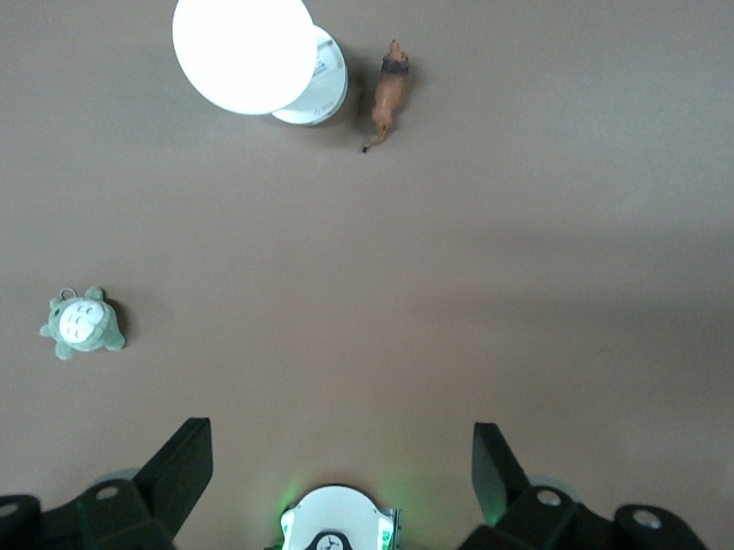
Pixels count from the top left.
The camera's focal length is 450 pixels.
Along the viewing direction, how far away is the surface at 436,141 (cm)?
59.3
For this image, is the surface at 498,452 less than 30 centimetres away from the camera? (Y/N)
Y
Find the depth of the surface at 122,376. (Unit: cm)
70.2
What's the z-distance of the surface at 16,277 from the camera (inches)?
26.1
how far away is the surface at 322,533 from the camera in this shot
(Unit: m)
0.682
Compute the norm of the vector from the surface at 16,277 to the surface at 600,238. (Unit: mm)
857
